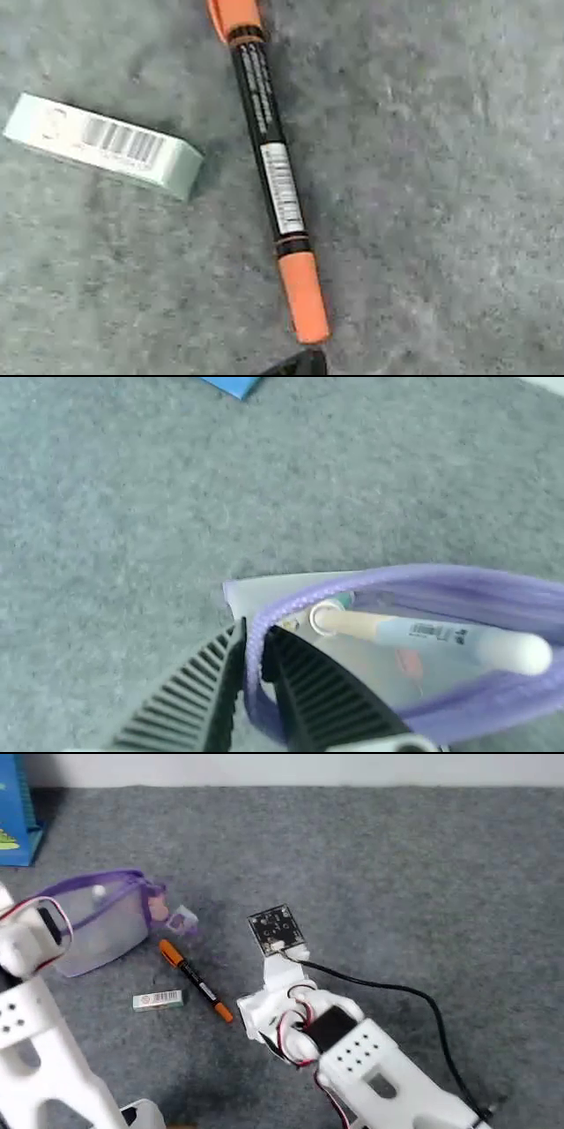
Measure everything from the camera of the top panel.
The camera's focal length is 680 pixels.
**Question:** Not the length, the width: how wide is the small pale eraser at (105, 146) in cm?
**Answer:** 1.5 centimetres.

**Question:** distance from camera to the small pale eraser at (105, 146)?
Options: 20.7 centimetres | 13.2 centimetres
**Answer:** 20.7 centimetres

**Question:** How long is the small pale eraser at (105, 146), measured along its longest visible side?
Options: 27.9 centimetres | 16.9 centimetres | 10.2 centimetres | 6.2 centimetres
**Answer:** 6.2 centimetres

